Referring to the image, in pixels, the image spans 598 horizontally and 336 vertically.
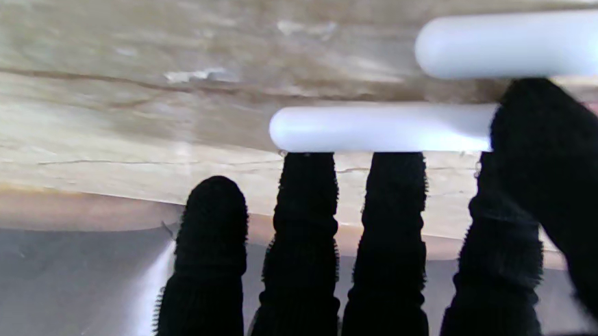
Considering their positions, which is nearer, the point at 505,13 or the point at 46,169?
the point at 505,13

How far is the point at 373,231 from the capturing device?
0.112 meters

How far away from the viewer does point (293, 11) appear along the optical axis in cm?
7.5

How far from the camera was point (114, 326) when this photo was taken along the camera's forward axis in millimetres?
328

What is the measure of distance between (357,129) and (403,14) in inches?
1.43

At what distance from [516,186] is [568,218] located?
0.043ft

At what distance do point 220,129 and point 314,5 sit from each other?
8.6 centimetres

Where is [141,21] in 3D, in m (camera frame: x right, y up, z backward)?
(-0.033, 0.031, -0.086)

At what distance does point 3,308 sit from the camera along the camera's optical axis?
1.016ft

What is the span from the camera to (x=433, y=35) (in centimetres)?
7.1

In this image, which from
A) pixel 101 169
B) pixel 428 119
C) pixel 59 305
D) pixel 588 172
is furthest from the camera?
pixel 59 305

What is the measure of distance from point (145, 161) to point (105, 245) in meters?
0.178

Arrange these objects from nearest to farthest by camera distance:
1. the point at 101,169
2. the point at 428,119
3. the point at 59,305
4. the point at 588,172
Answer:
the point at 588,172 → the point at 428,119 → the point at 101,169 → the point at 59,305

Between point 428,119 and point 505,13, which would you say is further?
point 428,119

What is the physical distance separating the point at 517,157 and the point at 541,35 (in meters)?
0.023

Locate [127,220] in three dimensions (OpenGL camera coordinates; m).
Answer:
(-0.152, -0.048, -0.361)

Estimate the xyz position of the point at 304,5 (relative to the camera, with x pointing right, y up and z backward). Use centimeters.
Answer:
(0.1, 3.1, -7.3)

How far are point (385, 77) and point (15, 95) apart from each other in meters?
0.121

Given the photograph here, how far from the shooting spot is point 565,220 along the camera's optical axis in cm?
5.9

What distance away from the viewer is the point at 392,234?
0.109 meters

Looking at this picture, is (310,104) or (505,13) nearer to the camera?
(505,13)

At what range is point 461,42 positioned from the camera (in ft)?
0.226

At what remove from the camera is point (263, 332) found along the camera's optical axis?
10.2 centimetres
